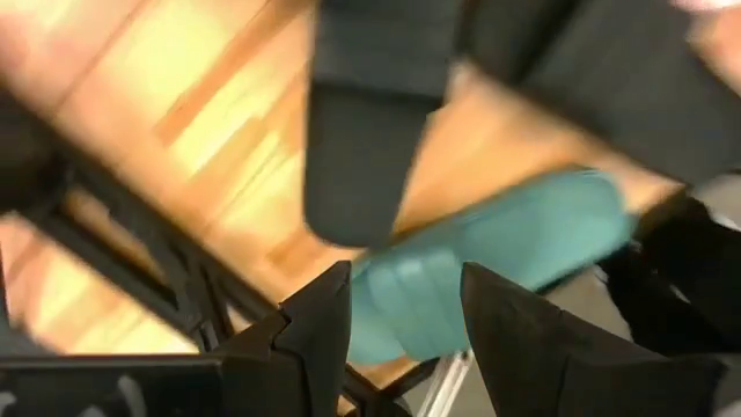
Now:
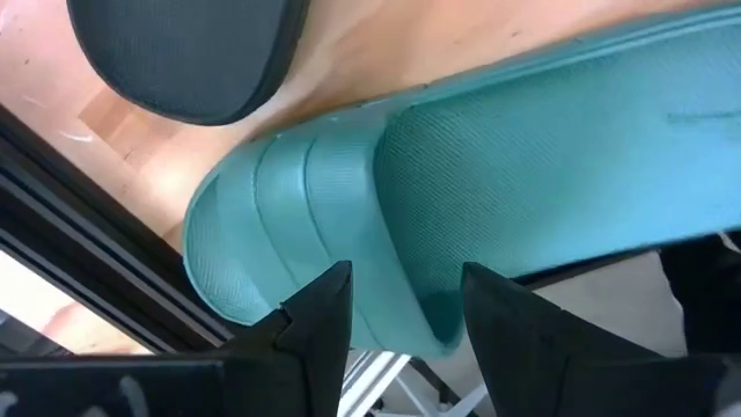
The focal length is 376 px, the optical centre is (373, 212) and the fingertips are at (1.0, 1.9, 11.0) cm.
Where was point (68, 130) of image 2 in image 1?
[257, 264]
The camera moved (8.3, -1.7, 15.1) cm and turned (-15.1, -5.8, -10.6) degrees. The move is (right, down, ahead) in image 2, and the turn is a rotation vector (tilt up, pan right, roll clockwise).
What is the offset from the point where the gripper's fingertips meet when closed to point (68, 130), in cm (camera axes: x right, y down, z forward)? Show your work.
Same point in image 1: (257, 264)
Lens distortion: small
Corrected for the turn = (257, 264) rotated by (15.1, 5.8, 10.6) degrees = (299, 146)
Parallax in x = 299 - 68 = 231 px
Pixels from centre = 299 - 373 = -74 px
Depth = (focal length × move right - pixels from centre × move ahead) / parallax = (376 × 8.3 - (-74) × 15.1) / 231 = (3120.8 - (-1117.4)) / 231 = 4238.2 / 231 = 18.3 cm
Right of the camera ≈ -15.0 cm
Down from the camera ≈ -4.1 cm
Offset = (right, down, depth) - fingertips = (-15.0, -4.1, 18.3) - (1.0, 1.9, 11.0) = (-16.0, -6.0, 7.3) cm
Would closing now pinch that exact spot? no
